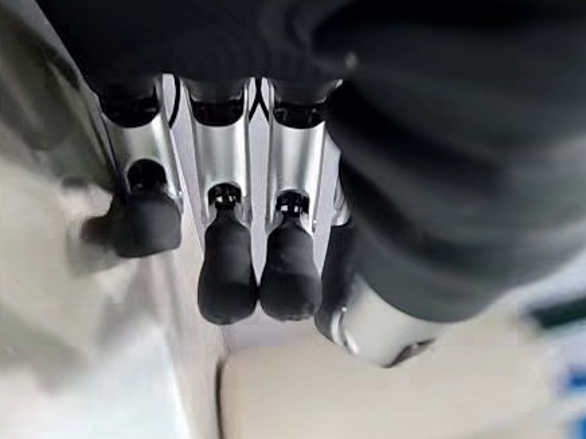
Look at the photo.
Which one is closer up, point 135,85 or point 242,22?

point 242,22

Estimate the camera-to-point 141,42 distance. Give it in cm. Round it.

7

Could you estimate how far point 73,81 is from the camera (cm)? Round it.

10

